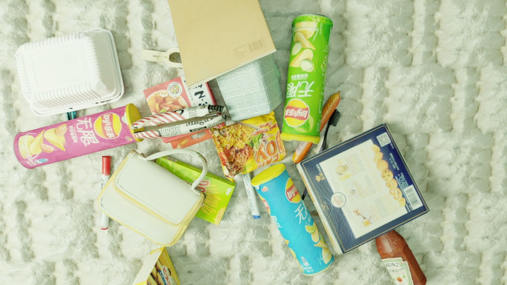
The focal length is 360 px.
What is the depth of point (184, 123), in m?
0.583
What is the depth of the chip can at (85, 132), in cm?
65.5
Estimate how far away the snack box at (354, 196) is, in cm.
66.7
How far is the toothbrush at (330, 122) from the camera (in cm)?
70.2
